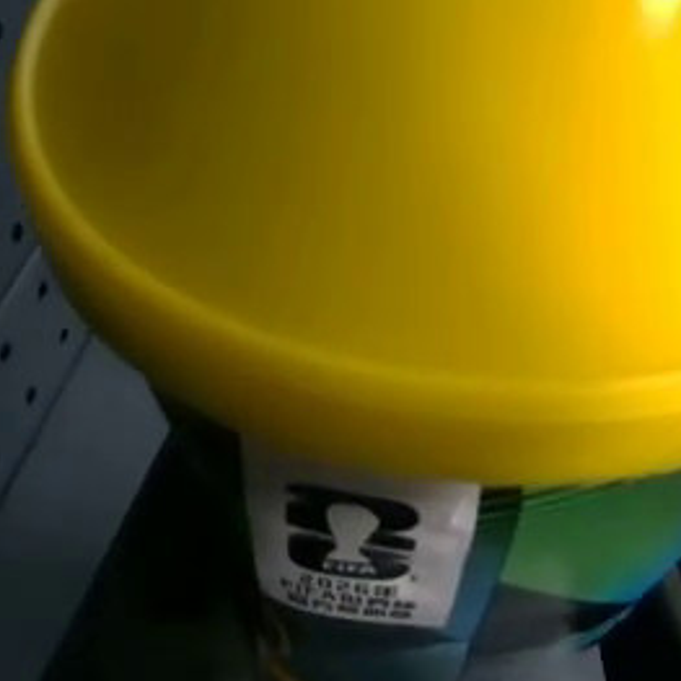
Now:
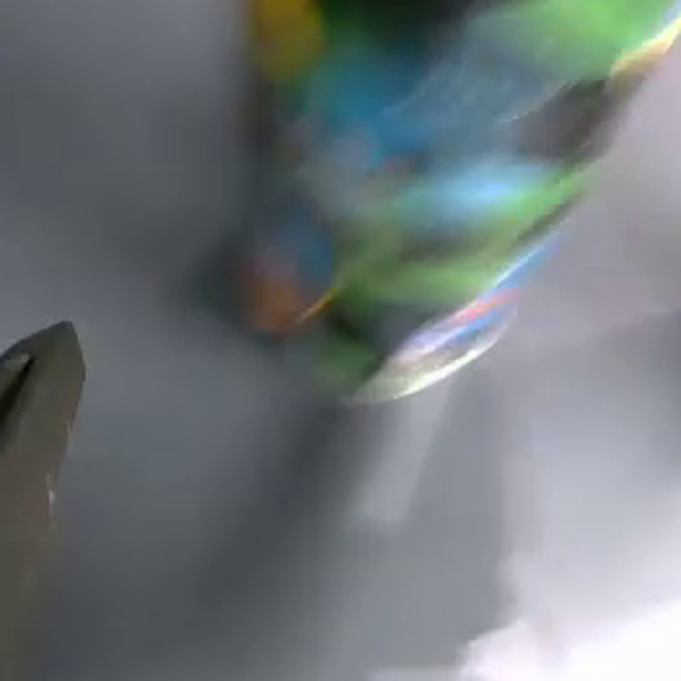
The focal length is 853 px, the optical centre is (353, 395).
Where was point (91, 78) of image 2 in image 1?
[112, 497]
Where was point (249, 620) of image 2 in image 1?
out of view
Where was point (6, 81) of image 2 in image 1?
[35, 513]
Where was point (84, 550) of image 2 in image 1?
out of view
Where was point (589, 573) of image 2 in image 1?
out of view
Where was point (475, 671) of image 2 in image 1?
out of view
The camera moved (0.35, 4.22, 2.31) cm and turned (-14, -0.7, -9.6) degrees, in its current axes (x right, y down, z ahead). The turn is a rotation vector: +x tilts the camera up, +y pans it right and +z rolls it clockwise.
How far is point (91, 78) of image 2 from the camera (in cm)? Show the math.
In image 1: (112, 497)
Lens distortion: small
Corrected for the turn = (112, 497) rotated by (14, 0.7, 9.6) degrees = (126, 247)
Parallax in y = 247 − 78 = 169 px
Pixels from centre = 247 − 395 = -148 px
Depth = (focal length × move down − pixels from centre × move ahead) ÷ parallax = (853 × 4.22 − (-148) × 2.31) ÷ 169 = (3599.66 − (-341.88)) ÷ 169 = 3941.54 ÷ 169 = 23.3 cm
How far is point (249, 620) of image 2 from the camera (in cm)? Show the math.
In image 1: out of view, so can't triangulate
Depth by eye ≈ 19.4 cm
